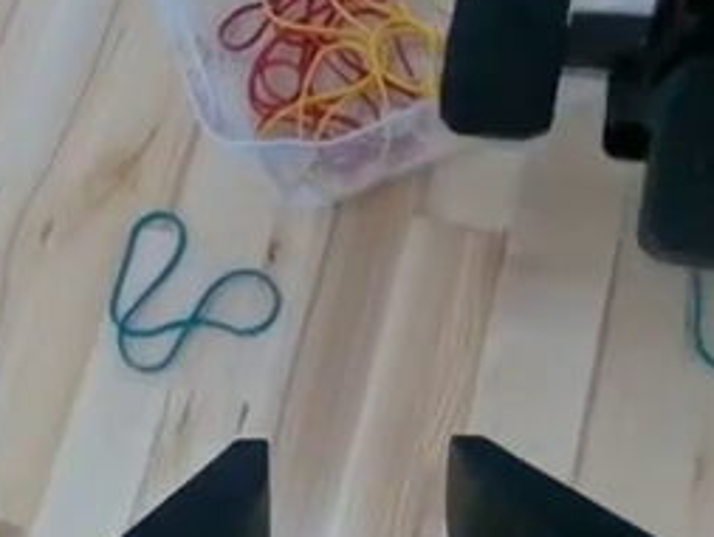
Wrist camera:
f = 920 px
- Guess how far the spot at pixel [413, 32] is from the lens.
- approx. 44.3 cm
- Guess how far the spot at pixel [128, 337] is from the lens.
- approx. 41.9 cm
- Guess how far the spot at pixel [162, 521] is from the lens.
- approx. 7.9 cm
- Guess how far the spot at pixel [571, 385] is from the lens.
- approx. 37.7 cm
